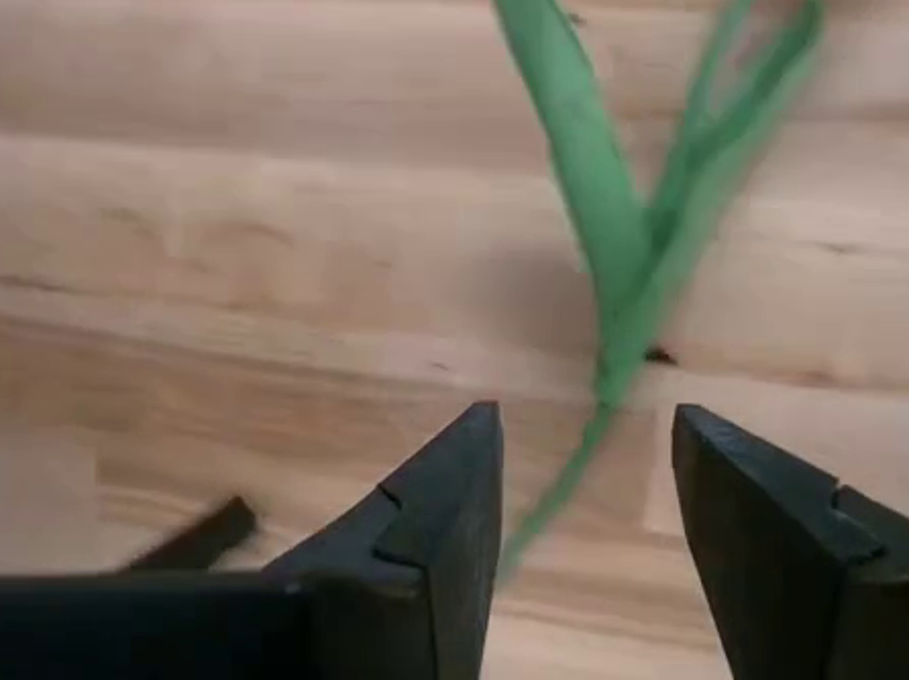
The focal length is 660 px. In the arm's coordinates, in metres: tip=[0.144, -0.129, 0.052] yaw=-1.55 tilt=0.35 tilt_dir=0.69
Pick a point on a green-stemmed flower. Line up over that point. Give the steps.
Green-stemmed flower: at (614, 212)
Where the gripper would land: (630, 362)
Offset right in the picture ~ -0.004 m
Offset up in the picture ~ 0.039 m
Picture right, in the arm's axes = (cos(yaw), sin(yaw)) = (cos(-1.55), sin(-1.55)) = (0.021, -1.000)
Picture up, in the arm's axes = (-sin(yaw), cos(yaw)) = (1.000, 0.021)
Move = offset right * picture right + offset up * picture up = -0.004 * (0.021, -1.000) + 0.039 * (1.000, 0.021) = (0.039, 0.005) m
New position = tip + move = (0.144, -0.129) + (0.039, 0.005) = (0.183, -0.124) m
Distance to move = sqrt(0.039**2 + 0.005**2) = 0.039 m
Lined up to begin with (within 0.02 m)? 0.039 >= 0.02, so no
